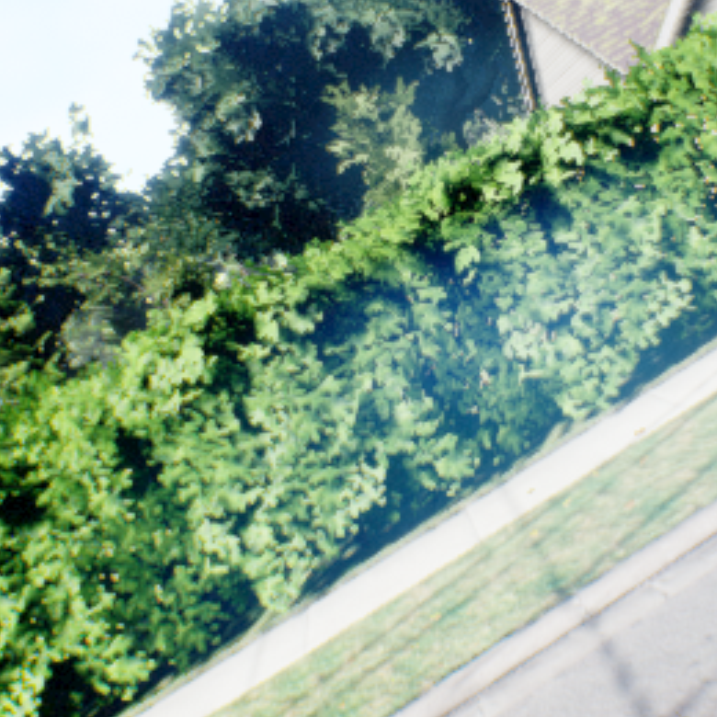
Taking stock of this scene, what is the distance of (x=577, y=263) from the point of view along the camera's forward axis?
30.6 ft

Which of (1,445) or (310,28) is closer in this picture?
(1,445)

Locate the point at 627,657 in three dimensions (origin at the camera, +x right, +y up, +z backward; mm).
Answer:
(1602, -1696, -5402)

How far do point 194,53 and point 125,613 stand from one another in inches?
2148

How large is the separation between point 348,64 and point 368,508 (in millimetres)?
54162

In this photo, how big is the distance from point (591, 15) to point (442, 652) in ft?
60.2

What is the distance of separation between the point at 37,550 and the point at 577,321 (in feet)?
19.0

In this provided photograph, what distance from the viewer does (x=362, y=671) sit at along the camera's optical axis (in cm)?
719

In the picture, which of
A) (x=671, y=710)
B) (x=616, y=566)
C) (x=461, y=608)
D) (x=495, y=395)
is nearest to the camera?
(x=671, y=710)

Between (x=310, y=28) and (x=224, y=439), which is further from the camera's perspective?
(x=310, y=28)

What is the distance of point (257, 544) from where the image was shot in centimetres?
952

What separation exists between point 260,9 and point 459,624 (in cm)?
5586

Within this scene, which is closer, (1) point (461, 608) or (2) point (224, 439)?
(1) point (461, 608)

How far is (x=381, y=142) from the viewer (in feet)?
105

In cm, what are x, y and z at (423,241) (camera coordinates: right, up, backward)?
(73, 131, -947)

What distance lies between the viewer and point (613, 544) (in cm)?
651

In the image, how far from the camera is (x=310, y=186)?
189 ft

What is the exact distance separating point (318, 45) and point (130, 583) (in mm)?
51570

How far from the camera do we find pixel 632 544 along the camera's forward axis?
633 centimetres

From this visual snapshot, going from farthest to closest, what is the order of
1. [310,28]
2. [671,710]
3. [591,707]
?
[310,28]
[591,707]
[671,710]

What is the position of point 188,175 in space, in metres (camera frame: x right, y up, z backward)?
(-10.36, 11.77, -55.49)

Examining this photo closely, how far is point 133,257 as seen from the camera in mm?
82201

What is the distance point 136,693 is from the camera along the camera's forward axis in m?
10.5
